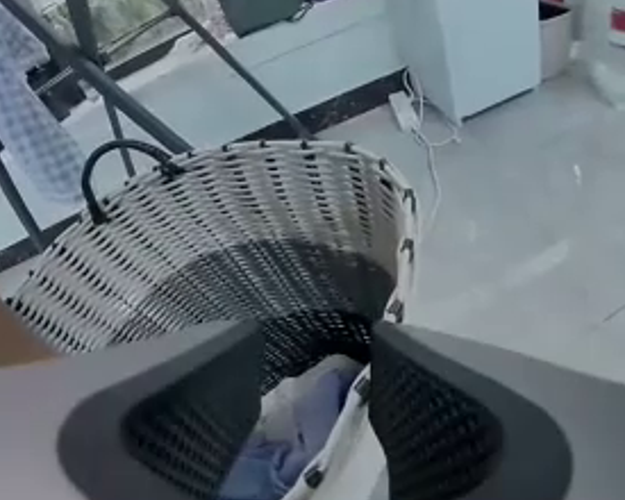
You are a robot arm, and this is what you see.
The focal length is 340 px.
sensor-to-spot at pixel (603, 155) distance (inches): 23.2
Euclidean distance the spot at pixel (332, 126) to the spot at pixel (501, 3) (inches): 24.1
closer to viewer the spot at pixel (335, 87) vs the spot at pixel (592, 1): spot at pixel (592, 1)
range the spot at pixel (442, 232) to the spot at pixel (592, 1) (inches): 28.0
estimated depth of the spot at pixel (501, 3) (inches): 23.3
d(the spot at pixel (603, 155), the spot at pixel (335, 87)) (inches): 29.5
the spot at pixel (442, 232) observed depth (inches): 26.1
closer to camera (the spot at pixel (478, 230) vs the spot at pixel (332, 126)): spot at pixel (478, 230)
